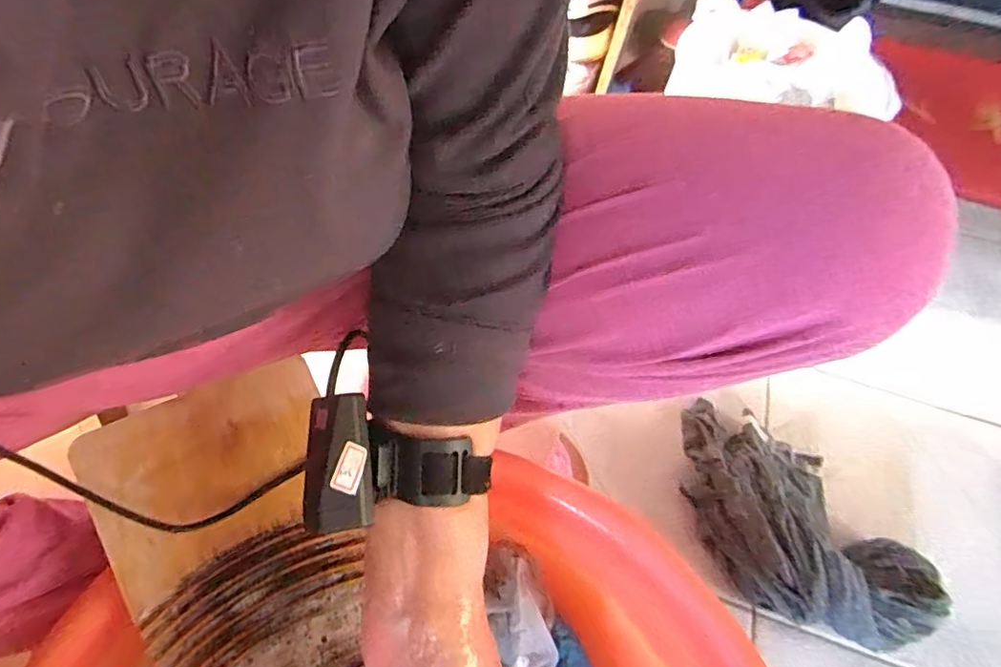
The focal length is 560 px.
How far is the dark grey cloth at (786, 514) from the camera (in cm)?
58.3
